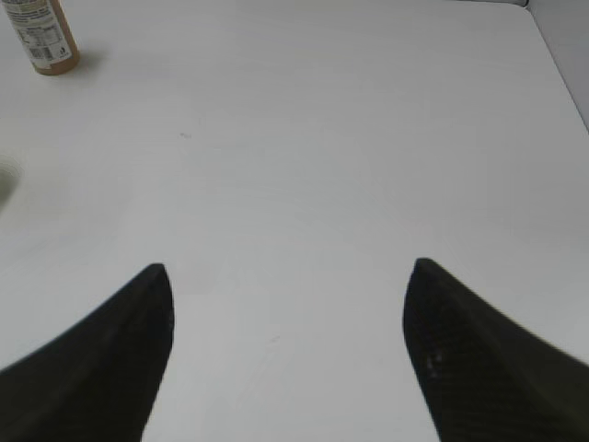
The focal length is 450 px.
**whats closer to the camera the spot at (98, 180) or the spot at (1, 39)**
the spot at (98, 180)

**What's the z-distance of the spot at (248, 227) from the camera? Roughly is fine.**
38 cm

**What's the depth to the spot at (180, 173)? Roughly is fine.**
42 cm

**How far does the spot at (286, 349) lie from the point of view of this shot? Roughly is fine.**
32 cm

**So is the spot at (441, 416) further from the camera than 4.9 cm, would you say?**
yes

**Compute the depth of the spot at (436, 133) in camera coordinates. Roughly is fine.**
45 cm

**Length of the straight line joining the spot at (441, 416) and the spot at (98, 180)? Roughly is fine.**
38 cm

